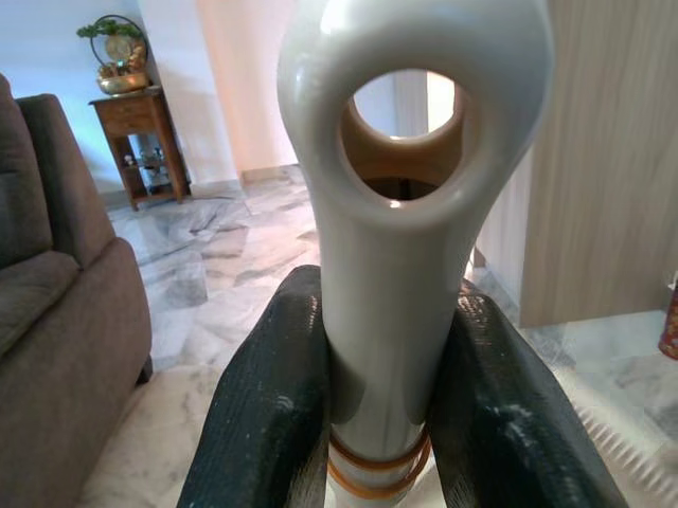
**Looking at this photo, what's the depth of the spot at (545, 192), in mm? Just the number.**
1047

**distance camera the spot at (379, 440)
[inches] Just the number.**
3.2

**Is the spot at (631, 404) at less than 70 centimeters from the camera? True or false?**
False.

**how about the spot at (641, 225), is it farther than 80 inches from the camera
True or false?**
False.

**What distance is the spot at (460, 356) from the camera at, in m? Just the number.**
0.071

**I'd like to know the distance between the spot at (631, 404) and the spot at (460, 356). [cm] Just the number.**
112.3

